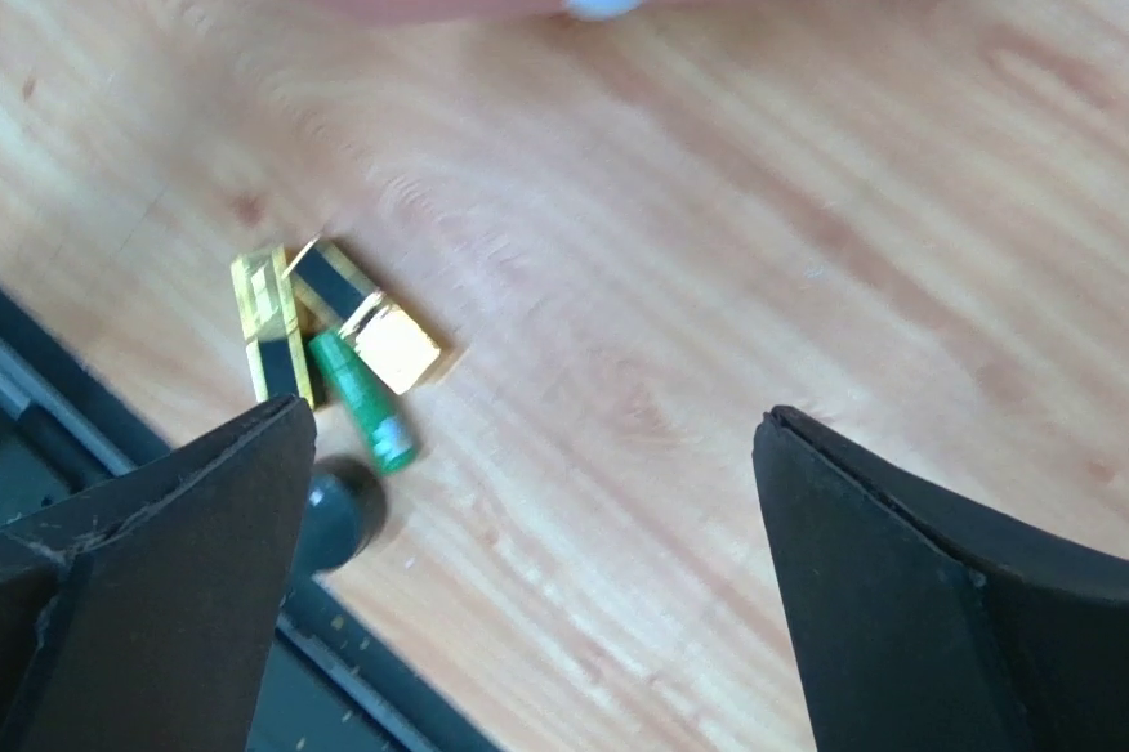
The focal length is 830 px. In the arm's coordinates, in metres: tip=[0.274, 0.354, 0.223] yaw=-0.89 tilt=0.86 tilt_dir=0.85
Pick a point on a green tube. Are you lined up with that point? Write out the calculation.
Green tube: pixel (362, 402)
Spot straight below the gripper: (628, 350)
Offset right in the image ≈ -0.113 m
Offset up in the image ≈ -0.023 m
Image right, in the arm's axes = (cos(yaw), sin(yaw)) = (cos(-0.89), sin(-0.89)) = (0.629, -0.777)
Image up, in the arm's axes = (-sin(yaw), cos(yaw)) = (0.777, 0.629)
Move = offset right * image right + offset up * image up = -0.113 * (0.629, -0.777) + (-0.023) * (0.777, 0.629) = (-0.089, 0.073) m
Goal = tip + move = (0.274, 0.354) + (-0.089, 0.073) = (0.185, 0.427) m
Distance to move = sqrt((-0.089)^2 + 0.073^2) = 0.115 m
Lined up (within 0.02 m)? 0.115 >= 0.02, so no
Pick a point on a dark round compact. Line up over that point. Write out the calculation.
Dark round compact: pixel (340, 514)
Spot straight below the gripper: (628, 350)
Offset right in the image ≈ -0.118 m
Offset up in the image ≈ -0.069 m
Image right, in the arm's axes = (cos(yaw), sin(yaw)) = (cos(-0.89), sin(-0.89)) = (0.629, -0.777)
Image up, in the arm's axes = (-sin(yaw), cos(yaw)) = (0.777, 0.629)
Move = offset right * image right + offset up * image up = -0.118 * (0.629, -0.777) + (-0.069) * (0.777, 0.629) = (-0.128, 0.048) m
Goal = tip + move = (0.274, 0.354) + (-0.128, 0.048) = (0.146, 0.402) m
Distance to move = sqrt((-0.128)^2 + 0.048^2) = 0.137 m
Lined up to begin with (within 0.02 m)? 0.137 >= 0.02, so no
